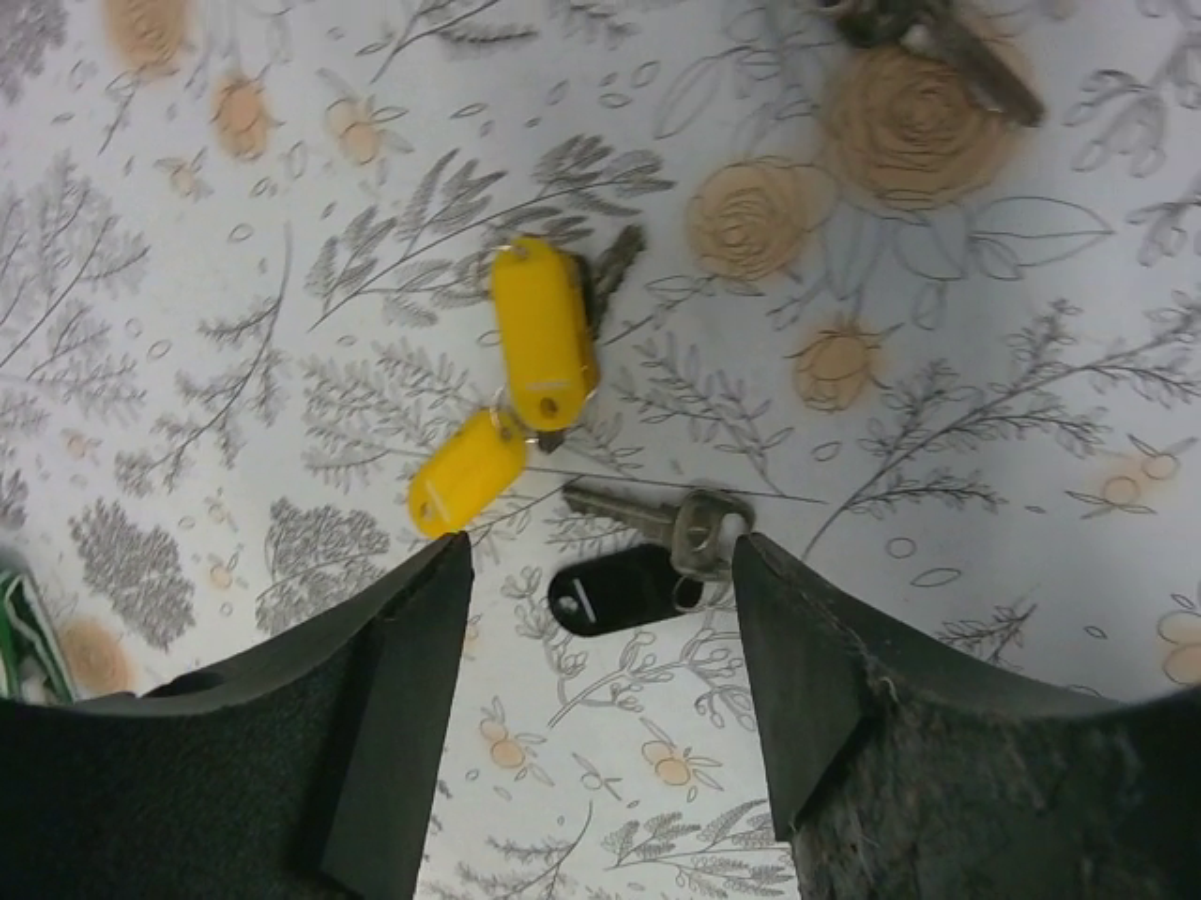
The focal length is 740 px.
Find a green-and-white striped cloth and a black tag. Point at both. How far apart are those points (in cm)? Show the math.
Green-and-white striped cloth: at (34, 675), depth ≈ 30.6 cm
Black tag: at (627, 589), depth ≈ 20.5 cm
Difference in the image plane ≈ 25.3 cm
Depth difference = 30.6 - 20.5 = 10.1 cm
Distance = sqrt(difference in the image plane^2 + depth difference^2) = sqrt(25.3^2 + 10.1^2) = 27.2 cm
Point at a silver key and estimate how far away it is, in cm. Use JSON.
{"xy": [685, 529], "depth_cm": 19.4}
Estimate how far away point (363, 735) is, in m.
0.09
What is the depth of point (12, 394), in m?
0.27
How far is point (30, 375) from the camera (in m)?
0.26
